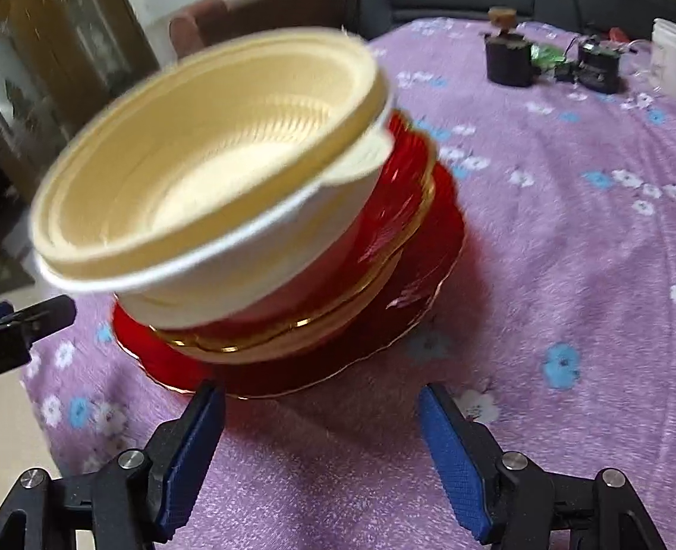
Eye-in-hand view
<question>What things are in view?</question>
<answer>There are stacked cream bowls, red dishes with gold rims, a flowered purple tablecloth, small black objects, a green item, part of a white container and a gripper with blue pads.</answer>
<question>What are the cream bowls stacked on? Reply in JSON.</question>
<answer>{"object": "cream bowls", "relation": "on", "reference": "red dishes with gold rims"}</answer>
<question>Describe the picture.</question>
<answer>A tilted stack of cream bowls and red, gold-rimmed dishes is seen above a purple flowered cloth, with gripper fingers in front and small black objects behind.</answer>
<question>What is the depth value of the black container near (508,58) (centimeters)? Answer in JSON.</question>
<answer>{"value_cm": 32.4}</answer>
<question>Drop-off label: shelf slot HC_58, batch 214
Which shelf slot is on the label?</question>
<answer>The shelf slot is HC_58.</answer>
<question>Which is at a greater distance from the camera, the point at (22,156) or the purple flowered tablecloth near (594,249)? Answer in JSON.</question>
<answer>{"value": "point at (22,156)"}</answer>
